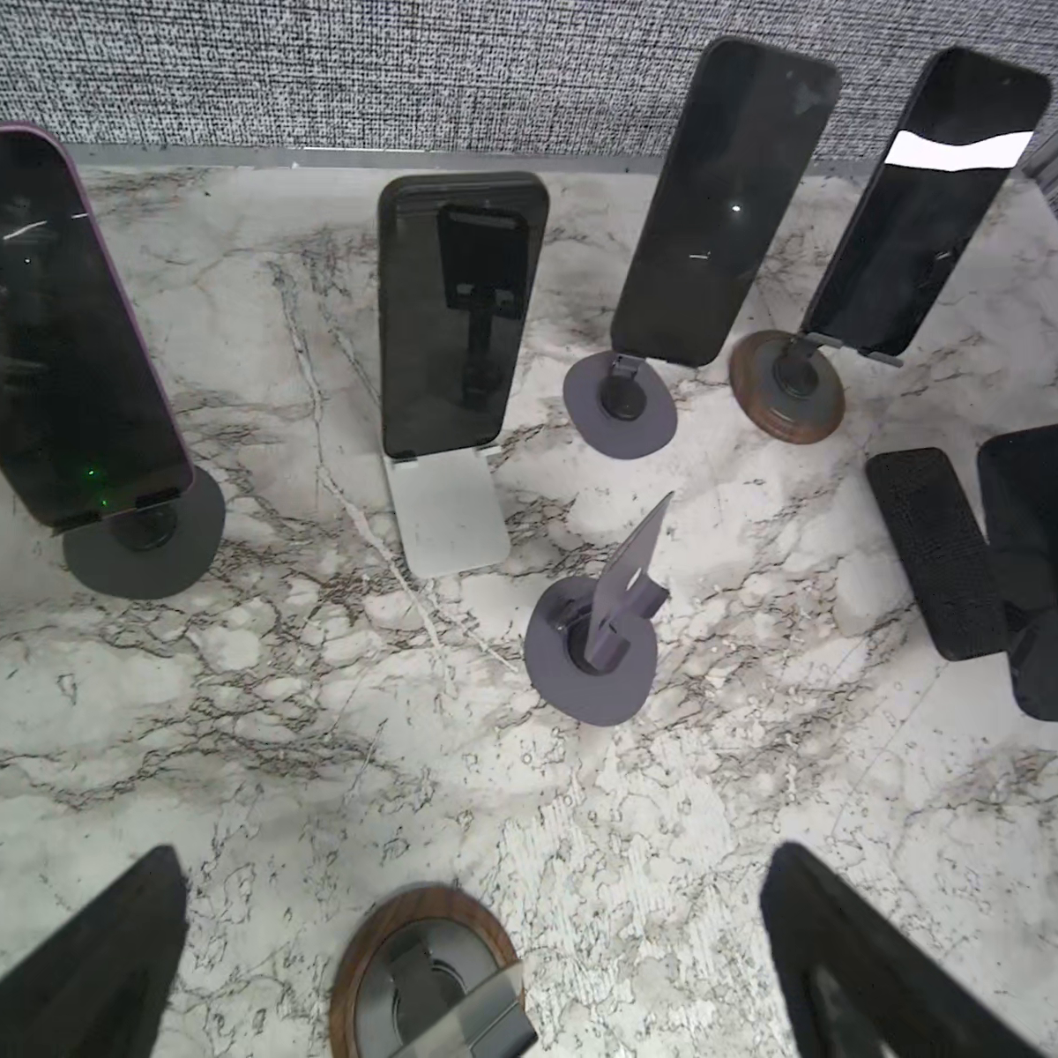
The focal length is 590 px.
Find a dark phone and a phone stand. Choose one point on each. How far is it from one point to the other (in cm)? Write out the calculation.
Dark phone: pixel (979, 100), depth ≈ 32.5 cm
Phone stand: pixel (144, 553), depth ≈ 33.4 cm
Gap across the image ≈ 52.0 cm
Depth gap = 33.4 − 32.5 = 0.9 cm
Distance = √(gap across the image² + depth gap²) = √(52.0² + 0.9²) = 52.0 cm
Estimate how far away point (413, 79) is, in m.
0.459
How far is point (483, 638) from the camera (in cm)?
35.5
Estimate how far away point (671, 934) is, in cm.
31.9
